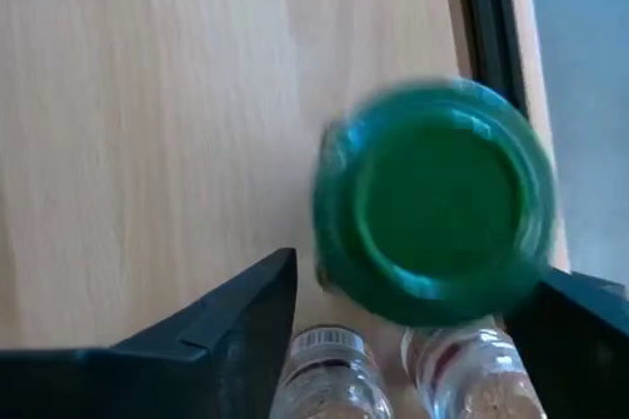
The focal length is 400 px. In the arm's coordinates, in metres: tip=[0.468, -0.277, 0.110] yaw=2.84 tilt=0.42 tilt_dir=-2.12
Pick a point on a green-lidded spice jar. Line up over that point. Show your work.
Green-lidded spice jar: at (434, 206)
Going straight down, the gripper lands at: (399, 263)
Error right in the picture ≈ -0.003 m
Error up in the picture ≈ 0.015 m
Picture right, in the arm's axes = (cos(yaw), sin(yaw)) = (cos(2.84), sin(2.84)) = (-0.955, 0.297)
Picture up, in the arm's axes = (-sin(yaw), cos(yaw)) = (-0.297, -0.955)
Move = error right × picture right + error up × picture up = -0.003 × (-0.955, 0.297) + 0.015 × (-0.297, -0.955) = (-0.002, -0.015) m
New position = tip + move = (0.468, -0.277) + (-0.002, -0.015) = (0.466, -0.292) m
Distance to move = √((-0.002)² + (-0.015)²) = 0.015 m
Lined up before the move (within 0.02 m)? 0.015 < 0.02, so yes
